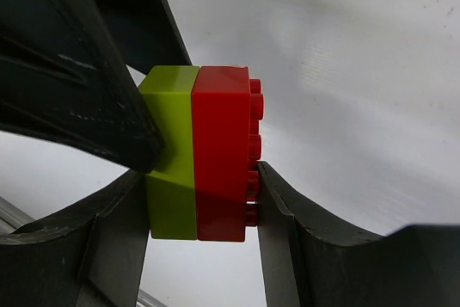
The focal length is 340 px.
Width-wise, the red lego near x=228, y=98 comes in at 2 cm.
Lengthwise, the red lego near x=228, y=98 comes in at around 7 cm.
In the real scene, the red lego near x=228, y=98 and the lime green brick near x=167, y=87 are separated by 2 cm, point to point.
